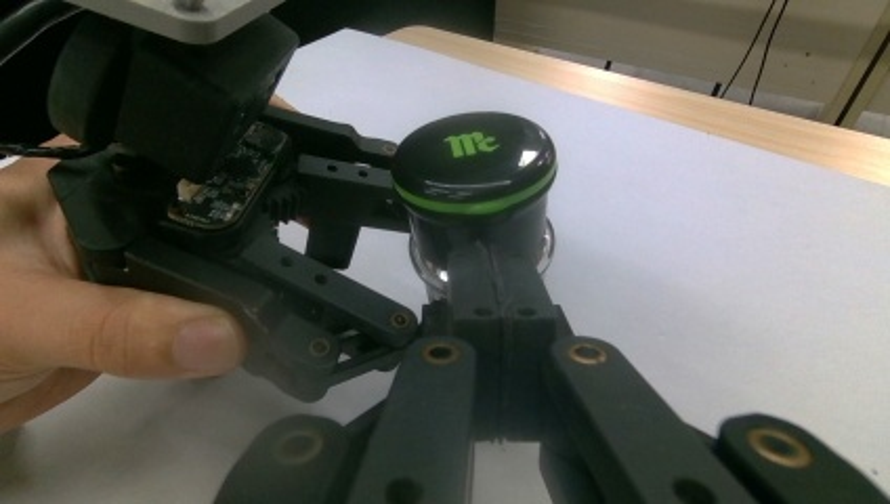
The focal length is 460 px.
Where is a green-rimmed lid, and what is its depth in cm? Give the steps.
Location: (473, 162)
Endpoints: (393, 163), (555, 163)
Apparent span = 555 - 393 = 162 px
Actual span ~ 3.9 cm
Distance = focal length * actual span / apparent span = 460 * 3.9 / 162 = 11.1 cm
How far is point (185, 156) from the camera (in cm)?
8.5
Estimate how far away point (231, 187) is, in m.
0.103
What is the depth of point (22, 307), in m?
0.086
